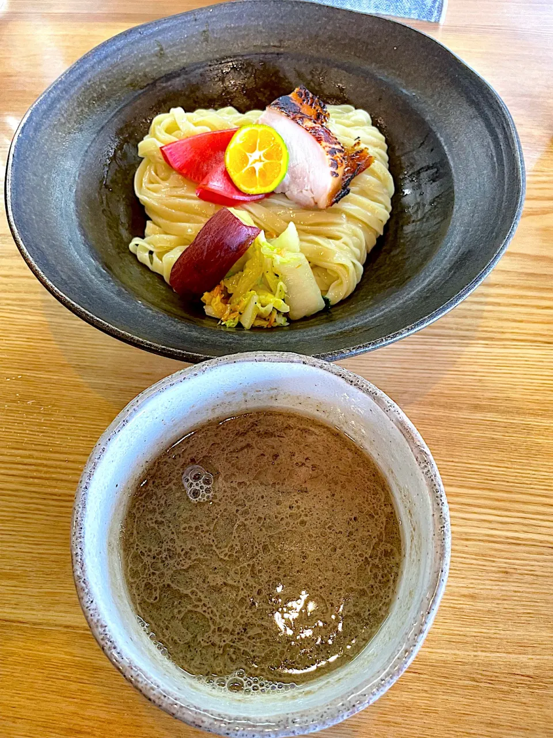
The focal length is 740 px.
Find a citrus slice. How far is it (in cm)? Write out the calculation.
Pixel: (257, 158)
Edges: (255, 123), (257, 194)
Span in the image = sqrt((257 - 255)^2 + (194 - 123)^2) = 71 px
Physical span ≈ 3.3 cm
Distance = focal length * physical span / span in the image = 740 * 3.3 / 71 = 34.4 cm
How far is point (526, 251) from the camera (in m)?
0.34
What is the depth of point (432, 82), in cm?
34.9
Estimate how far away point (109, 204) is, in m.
0.35
